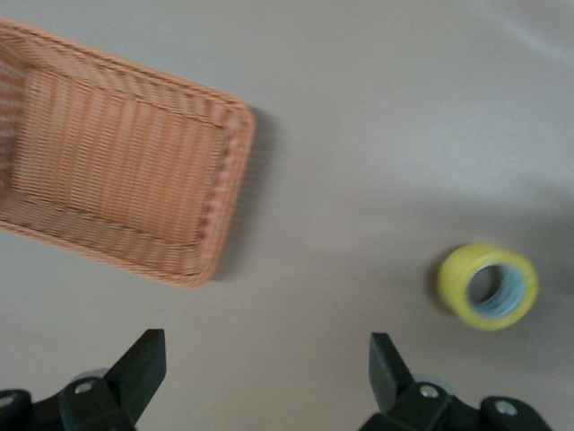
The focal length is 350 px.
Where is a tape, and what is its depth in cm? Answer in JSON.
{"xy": [499, 312], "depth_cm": 47.8}
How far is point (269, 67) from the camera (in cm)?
45.8
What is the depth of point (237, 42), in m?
0.452
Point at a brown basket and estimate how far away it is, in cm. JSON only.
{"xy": [124, 153], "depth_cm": 47.4}
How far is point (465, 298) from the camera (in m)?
0.462
